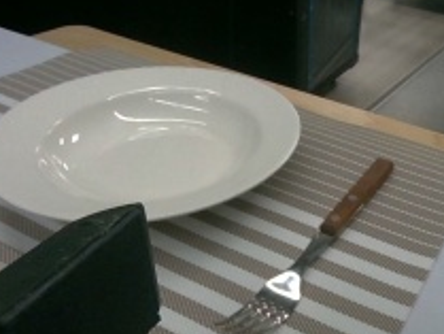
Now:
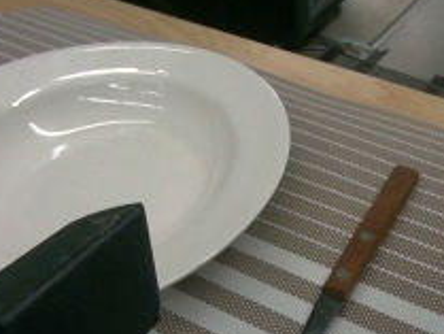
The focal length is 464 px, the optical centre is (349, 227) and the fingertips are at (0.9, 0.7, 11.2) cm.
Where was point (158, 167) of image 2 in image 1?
[200, 149]
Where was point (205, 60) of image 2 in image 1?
[241, 82]
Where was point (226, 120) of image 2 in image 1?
[253, 121]
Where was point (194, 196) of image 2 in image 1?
[226, 168]
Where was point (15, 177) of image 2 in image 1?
[100, 145]
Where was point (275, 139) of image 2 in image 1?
[287, 133]
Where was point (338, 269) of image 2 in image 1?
[332, 214]
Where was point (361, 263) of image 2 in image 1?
[348, 213]
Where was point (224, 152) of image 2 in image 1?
[249, 142]
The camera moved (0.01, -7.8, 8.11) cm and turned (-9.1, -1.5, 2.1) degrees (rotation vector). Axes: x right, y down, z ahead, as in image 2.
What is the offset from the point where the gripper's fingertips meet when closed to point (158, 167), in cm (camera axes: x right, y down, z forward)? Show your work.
In image 1: (200, 149)
Lens distortion: small
Without the rotation = (200, 149) rotated by (9.1, 1.5, -2.1) degrees = (204, 77)
Disparity in y = 77 − 167 = -90 px
Pixels from centre = 77 − 227 = -150 px
Depth = (focal length × move down − pixels from centre × move ahead) / disparity = (464 × (-7.8) − (-150) × 8.11) / (-90) = (-3619.2 − (-1216.5)) / (-90) = -2402.7 / (-90) = 26.7 cm
Right of the camera = (x − centre x) × depth / focal length = (158 − 349) × 26.7 / 464 = -11.0 cm
Down from the camera = (y − centre y) × depth / focal length = (167 − 227) × 26.7 / 464 = -3.5 cm
From the fingertips = (right, down, depth) − fingertips = (-11.0, -3.5, 26.7) − (0.9, 0.7, 11.2) = (-11.9, -4.2, 15.5) cm
Between the fingers? no
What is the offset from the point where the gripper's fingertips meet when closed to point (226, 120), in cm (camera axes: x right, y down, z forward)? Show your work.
In image 1: (253, 121)
Lens distortion: small
Without the rotation = (253, 121) rotated by (9.1, 1.5, -2.1) degrees = (256, 44)
Disparity in y = 44 − 120 = -76 px
Pixels from centre = 44 − 227 = -183 px
Depth = (focal length × move down − pixels from centre × move ahead) / disparity = (464 × (-7.8) − (-183) × 8.11) / (-76) = (-3619.2 − (-1484.13)) / (-76) = -2135.07 / (-76) = 28.1 cm
Right of the camera = (x − centre x) × depth / focal length = (226 − 349) × 28.1 / 464 = -7.4 cm
Down from the camera = (y − centre y) × depth / focal length = (120 − 227) × 28.1 / 464 = -6.5 cm
From the fingertips = (right, down, depth) − fingertips = (-7.4, -6.5, 28.1) − (0.9, 0.7, 11.2) = (-8.3, -7.2, 16.9) cm
Between the fingers? no
